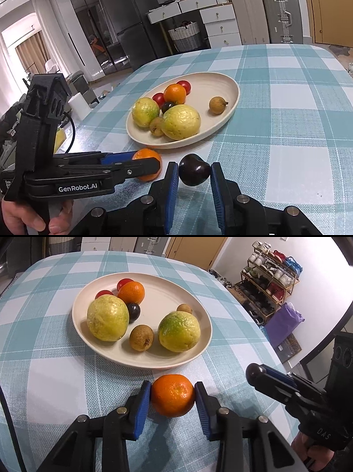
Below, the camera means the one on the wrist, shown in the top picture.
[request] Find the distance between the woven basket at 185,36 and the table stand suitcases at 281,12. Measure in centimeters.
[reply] approximately 115.4 centimeters
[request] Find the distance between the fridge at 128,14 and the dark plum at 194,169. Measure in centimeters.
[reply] approximately 246.1 centimeters
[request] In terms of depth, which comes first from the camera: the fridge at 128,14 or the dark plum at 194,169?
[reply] the dark plum
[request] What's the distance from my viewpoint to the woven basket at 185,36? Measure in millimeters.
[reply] approximately 1805 millimeters
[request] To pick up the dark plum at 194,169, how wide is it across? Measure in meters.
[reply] approximately 0.027 meters
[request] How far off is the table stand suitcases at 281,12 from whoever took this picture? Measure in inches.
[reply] approximately 47.0 inches
